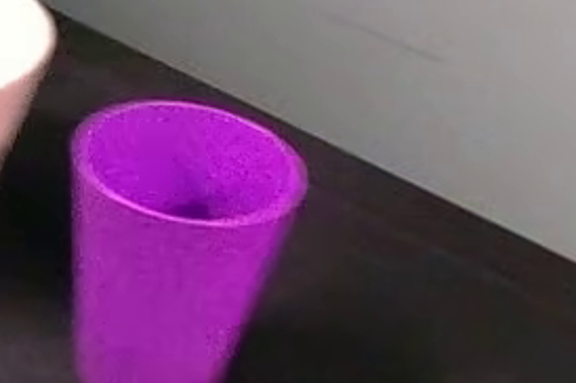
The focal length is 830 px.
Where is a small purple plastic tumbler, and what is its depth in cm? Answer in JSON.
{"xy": [188, 194], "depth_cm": 27.9}
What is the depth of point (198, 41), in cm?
83.3
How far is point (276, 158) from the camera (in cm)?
26.0
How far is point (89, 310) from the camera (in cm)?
24.4
